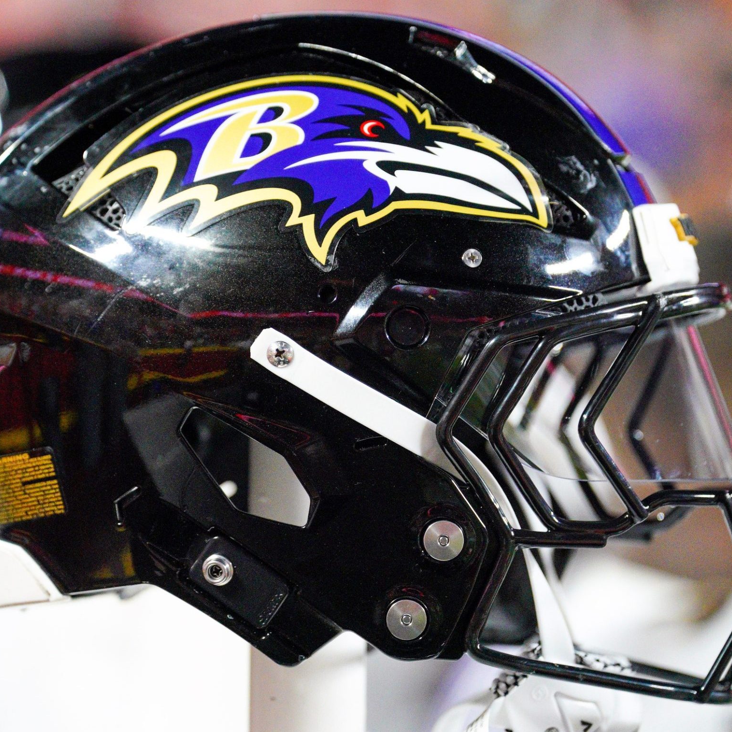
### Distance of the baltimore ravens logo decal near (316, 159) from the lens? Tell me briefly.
About 41.0 cm from the camera.

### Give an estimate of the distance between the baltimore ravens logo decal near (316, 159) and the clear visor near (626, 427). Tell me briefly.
Approximately 20.2 cm.

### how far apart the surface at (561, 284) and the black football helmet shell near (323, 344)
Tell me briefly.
Approximately 8.8 cm.

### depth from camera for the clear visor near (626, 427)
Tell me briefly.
I'd say 51.5 cm.

